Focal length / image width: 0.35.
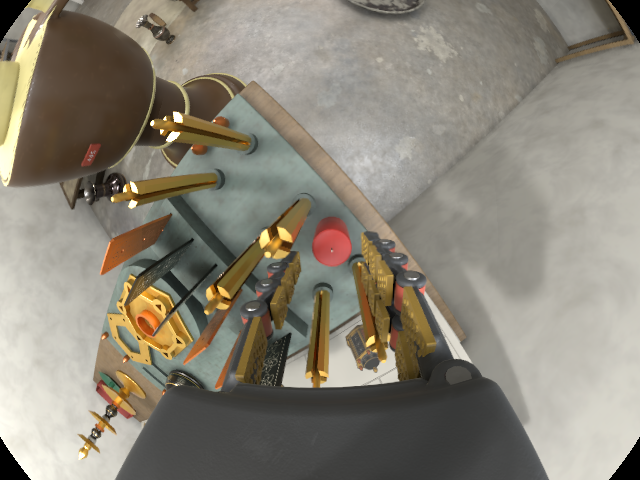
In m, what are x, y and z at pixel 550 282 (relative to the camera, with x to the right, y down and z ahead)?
(0.414, 0.076, 0.250)

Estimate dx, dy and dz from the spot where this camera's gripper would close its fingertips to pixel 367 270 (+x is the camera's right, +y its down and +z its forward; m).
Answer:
(0.028, 0.001, 0.003)

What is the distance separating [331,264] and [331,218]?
0.058 meters

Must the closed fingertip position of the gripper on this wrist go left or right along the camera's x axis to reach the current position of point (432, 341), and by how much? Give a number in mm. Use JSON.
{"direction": "right", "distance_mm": 27}

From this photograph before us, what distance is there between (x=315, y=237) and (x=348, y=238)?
0.101ft

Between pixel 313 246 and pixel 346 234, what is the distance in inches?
1.30

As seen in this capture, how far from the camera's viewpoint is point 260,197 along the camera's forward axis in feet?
0.855

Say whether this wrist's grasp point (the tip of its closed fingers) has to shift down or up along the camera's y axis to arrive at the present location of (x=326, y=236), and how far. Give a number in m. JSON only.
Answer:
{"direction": "up", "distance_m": 0.026}

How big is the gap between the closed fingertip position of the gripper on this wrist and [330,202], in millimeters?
113

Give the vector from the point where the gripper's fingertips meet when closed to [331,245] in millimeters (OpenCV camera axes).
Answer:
(3, -17, 45)

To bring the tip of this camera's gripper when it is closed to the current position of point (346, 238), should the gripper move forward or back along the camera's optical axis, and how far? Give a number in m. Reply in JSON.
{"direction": "forward", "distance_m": 0.042}

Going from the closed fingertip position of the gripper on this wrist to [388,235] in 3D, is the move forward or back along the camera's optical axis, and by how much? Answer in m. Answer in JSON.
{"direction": "forward", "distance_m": 0.113}

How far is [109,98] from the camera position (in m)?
0.225

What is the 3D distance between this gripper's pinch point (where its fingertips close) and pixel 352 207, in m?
0.125

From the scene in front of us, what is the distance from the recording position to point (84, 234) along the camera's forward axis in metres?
1.009

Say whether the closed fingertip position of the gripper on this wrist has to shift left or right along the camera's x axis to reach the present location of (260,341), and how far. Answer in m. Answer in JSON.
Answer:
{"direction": "left", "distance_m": 0.035}

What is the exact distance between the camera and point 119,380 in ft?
1.555

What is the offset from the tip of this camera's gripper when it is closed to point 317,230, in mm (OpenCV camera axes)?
(-11, -32, 62)

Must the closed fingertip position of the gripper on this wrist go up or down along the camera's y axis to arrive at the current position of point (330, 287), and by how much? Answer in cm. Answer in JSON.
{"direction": "down", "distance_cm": 3.9}

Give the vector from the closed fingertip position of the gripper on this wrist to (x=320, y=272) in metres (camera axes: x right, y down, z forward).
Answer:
(-0.008, 0.019, 0.119)
